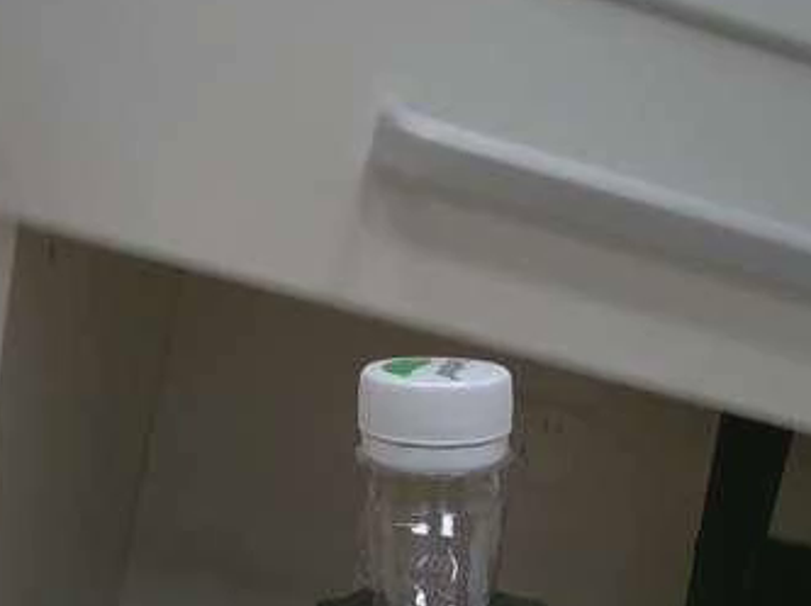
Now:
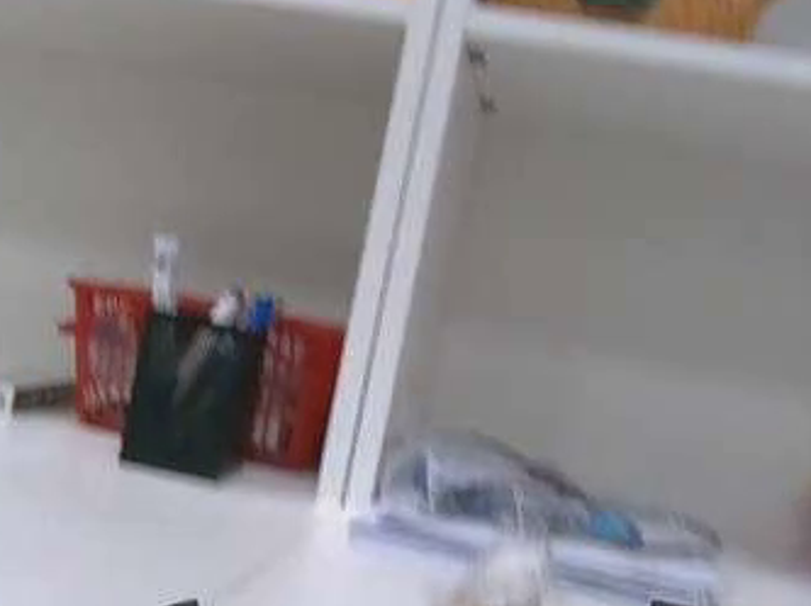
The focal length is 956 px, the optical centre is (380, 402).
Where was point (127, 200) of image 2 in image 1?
out of view
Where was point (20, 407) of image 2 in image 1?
out of view
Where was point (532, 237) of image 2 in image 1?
out of view
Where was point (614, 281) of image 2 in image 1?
out of view
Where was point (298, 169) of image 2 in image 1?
out of view
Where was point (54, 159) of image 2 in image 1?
out of view
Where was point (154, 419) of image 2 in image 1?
out of view
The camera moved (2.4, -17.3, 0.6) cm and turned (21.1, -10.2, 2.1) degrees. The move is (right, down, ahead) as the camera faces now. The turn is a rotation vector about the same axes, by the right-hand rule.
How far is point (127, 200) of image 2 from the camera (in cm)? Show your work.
Match in image 1: out of view, so can't triangulate
Depth by eye ~ 91.9 cm
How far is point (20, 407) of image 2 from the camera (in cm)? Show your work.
Match in image 1: out of view, so can't triangulate
Depth by eye ~ 77.4 cm
